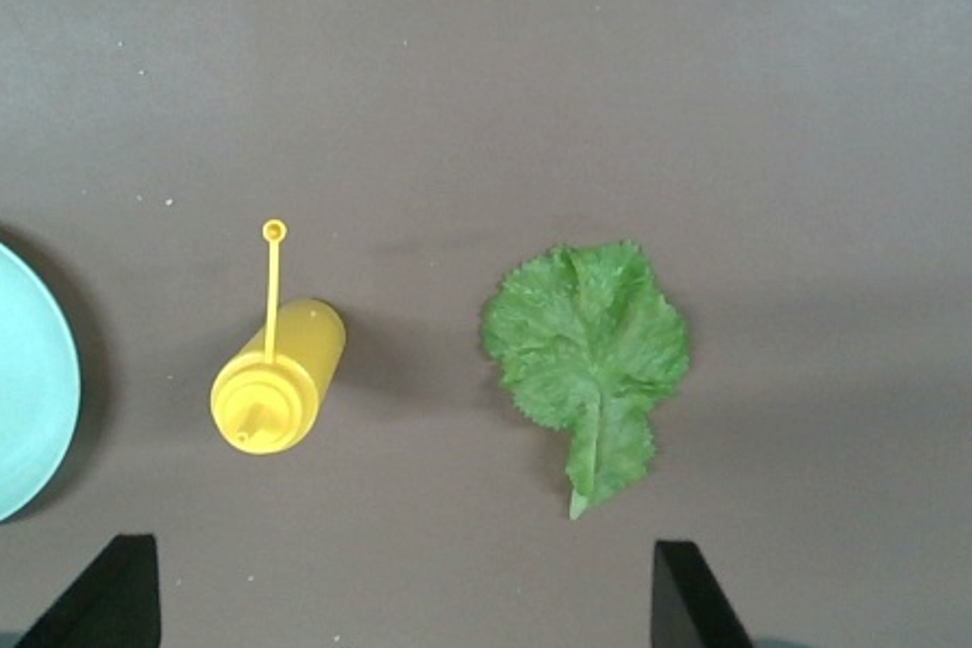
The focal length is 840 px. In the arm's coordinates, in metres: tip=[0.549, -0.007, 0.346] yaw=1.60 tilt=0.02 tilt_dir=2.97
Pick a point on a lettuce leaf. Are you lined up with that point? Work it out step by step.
Lettuce leaf: at (586, 338)
Going straight down, the gripper lands at: (443, 298)
Error right in the picture ≈ 0.084 m
Error up in the picture ≈ -0.023 m
Picture right, in the arm's axes = (cos(yaw), sin(yaw)) = (cos(1.60), sin(1.60)) = (-0.029, 1.000)
Picture up, in the arm's axes = (-sin(yaw), cos(yaw)) = (-1.000, -0.029)
Move = error right × picture right + error up × picture up = 0.084 × (-0.029, 1.000) + (-0.023) × (-1.000, -0.029) = (0.021, 0.085) m
Goal = tip + move = (0.549, -0.007) + (0.021, 0.085) = (0.570, 0.078) m
Length of the move = √(0.021² + 0.085²) = 0.088 m
Lined up (within 0.02 m)? 0.088 ≥ 0.02, so no
